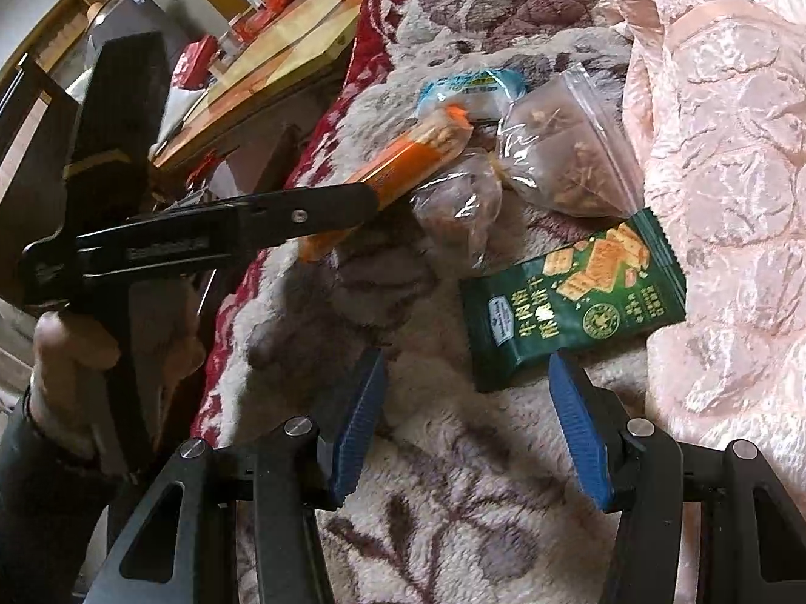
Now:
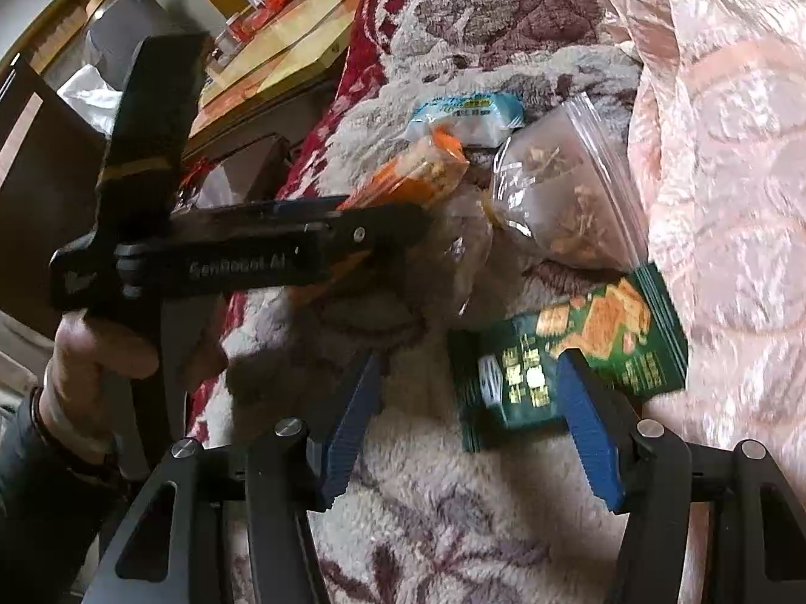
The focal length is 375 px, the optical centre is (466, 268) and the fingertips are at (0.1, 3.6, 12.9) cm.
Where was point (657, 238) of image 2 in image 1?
[652, 186]
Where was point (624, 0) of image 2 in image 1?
out of view
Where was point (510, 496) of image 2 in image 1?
[524, 431]
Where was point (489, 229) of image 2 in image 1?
[498, 186]
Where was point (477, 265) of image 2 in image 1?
[488, 220]
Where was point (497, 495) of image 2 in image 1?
[511, 430]
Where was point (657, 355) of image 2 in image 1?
[658, 288]
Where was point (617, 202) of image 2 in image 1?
[613, 157]
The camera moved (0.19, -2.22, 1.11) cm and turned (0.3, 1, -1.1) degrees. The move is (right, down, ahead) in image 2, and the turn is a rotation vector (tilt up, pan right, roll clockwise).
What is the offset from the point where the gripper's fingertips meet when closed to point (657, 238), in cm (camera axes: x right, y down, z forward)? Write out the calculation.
Match in image 1: (652, 186)
Lens distortion: too large to triangulate
Depth ~ 14.5 cm
Right of the camera ~ 8.2 cm
Down from the camera ~ -1.3 cm
Offset = (right, down, depth) - fingertips = (8.2, -1.3, 14.5) - (0.1, 3.6, 12.9) = (8.1, -4.9, 1.6) cm
Would closing now pinch that exact spot? no
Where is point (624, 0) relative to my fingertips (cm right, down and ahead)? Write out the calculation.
Match in image 1: out of view, so can't triangulate
Depth ~ 12.3 cm
Right of the camera ~ 7.0 cm
Down from the camera ~ -11.8 cm
Offset = (right, down, depth) - fingertips = (7.0, -11.8, 12.3) - (0.1, 3.6, 12.9) = (6.9, -15.4, -0.6) cm
Would closing now pinch that exact spot? no
